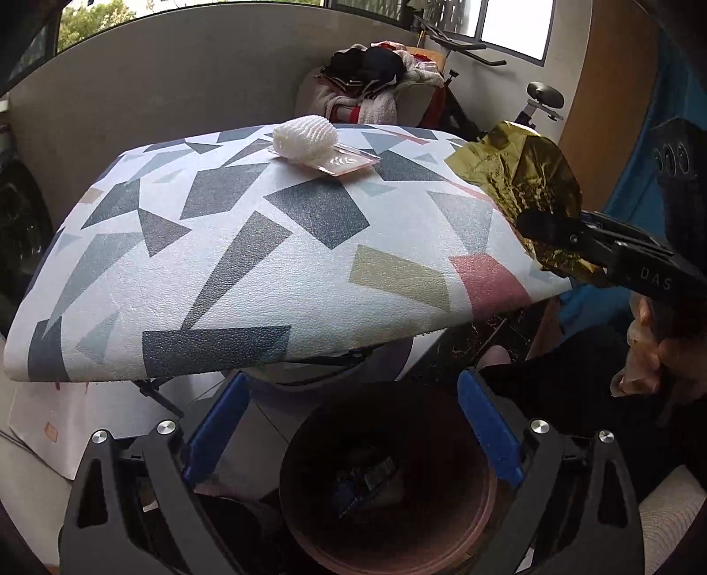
Operator: Need the closer of the surface at (260, 177) and the surface at (469, 76) to the camera. Reply in plain English.
Robot: When the surface at (260, 177) and the surface at (469, 76) are compared by distance to the camera, the closer is the surface at (260, 177).
Operator: Tell me if the surface at (189, 239) is nearer to the camera than 0.5 m. Write 1 for yes and 0 for no.
Robot: 1
Operator: The surface at (292, 460) and the surface at (119, 308): which is further from the camera? Reply in plain English.
Robot: Of the two, the surface at (292, 460) and the surface at (119, 308), the farther is the surface at (292, 460).
Operator: depth of the surface at (345, 282)
Report lengths in m. Reply in plain English.
Robot: The camera is separated from the surface at (345, 282) by 0.220 m.
Operator: How far off is the surface at (152, 225) from whoever took this picture (m)? Reply in plain English.
Robot: The depth of the surface at (152, 225) is 0.249 m.
